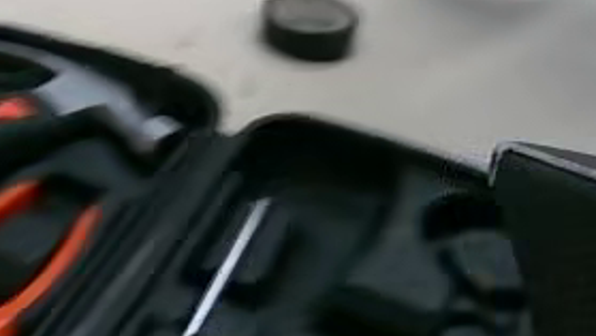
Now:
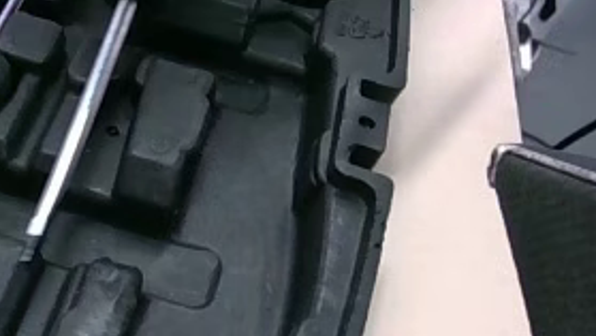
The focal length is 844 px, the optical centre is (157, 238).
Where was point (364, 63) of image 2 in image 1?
out of view
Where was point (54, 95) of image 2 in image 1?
out of view
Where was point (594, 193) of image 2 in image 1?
on the gripper
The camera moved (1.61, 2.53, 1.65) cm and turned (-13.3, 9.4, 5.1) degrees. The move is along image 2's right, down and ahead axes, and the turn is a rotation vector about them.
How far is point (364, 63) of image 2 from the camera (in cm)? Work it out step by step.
Match in image 1: out of view, so can't triangulate
Depth ~ 25.5 cm
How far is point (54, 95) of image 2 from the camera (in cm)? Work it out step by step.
Match in image 1: out of view, so can't triangulate
Depth ~ 24.1 cm
